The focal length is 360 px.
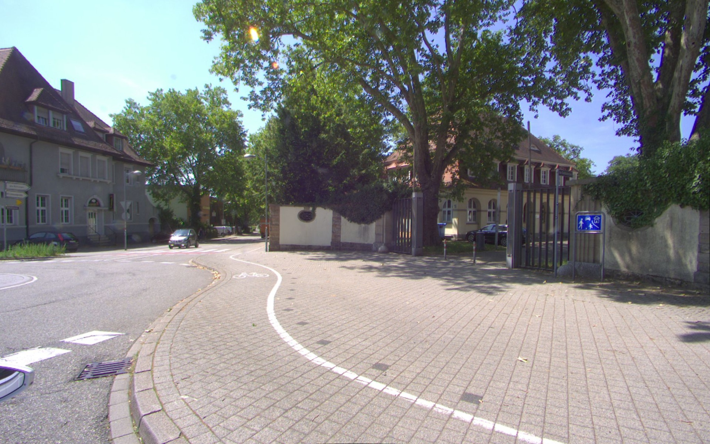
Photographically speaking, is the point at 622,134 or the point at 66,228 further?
the point at 66,228

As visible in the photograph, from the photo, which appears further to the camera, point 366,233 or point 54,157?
point 54,157

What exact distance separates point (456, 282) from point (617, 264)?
4640 mm

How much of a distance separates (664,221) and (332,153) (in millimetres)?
16588

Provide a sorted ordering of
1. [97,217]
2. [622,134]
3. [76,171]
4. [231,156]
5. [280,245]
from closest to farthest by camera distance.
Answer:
[622,134] → [280,245] → [76,171] → [97,217] → [231,156]

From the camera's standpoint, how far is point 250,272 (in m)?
11.8

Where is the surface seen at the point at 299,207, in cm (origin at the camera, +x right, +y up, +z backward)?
(-347, 128, -2250)

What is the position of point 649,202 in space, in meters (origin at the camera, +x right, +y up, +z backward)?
(7.60, 0.65, -9.38)

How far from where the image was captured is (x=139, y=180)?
40.6 meters

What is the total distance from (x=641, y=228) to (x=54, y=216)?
122 ft

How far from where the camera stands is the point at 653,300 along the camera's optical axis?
725 cm

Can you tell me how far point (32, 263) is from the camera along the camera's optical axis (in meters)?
15.7

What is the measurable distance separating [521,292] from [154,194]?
48603mm

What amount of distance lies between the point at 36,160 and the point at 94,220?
712 centimetres

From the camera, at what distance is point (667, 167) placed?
8.80 metres

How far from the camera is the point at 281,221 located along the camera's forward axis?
22.4 meters

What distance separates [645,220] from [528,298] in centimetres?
476

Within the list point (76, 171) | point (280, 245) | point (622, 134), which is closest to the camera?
point (622, 134)

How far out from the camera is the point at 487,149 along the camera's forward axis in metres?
20.2

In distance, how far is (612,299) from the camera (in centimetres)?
734

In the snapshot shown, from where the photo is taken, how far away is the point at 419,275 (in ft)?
37.6

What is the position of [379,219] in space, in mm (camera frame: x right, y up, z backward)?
(1297, 482, -19802)

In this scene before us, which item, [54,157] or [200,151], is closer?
[54,157]
